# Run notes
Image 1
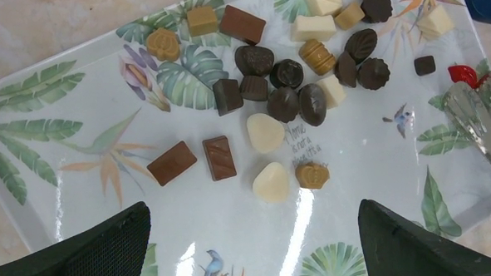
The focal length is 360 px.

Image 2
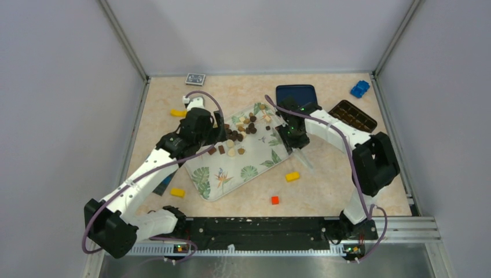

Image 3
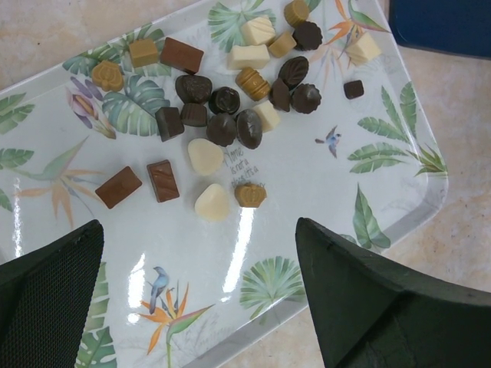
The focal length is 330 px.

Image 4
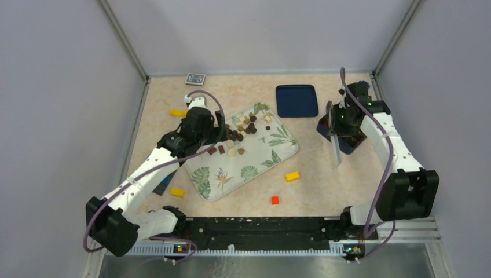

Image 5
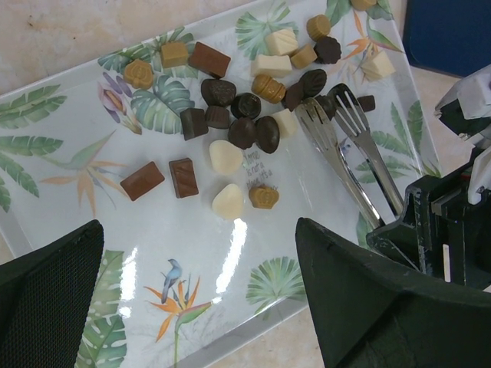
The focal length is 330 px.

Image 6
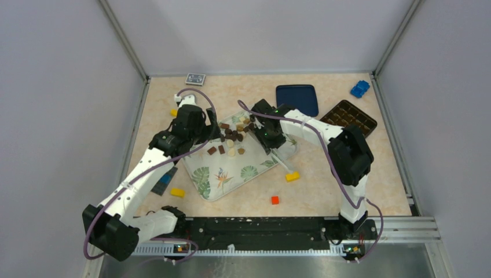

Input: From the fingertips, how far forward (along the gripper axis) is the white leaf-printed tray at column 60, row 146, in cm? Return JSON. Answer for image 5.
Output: {"value_cm": 13.5}
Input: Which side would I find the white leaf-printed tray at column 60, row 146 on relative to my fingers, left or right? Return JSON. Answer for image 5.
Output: {"value": "left"}
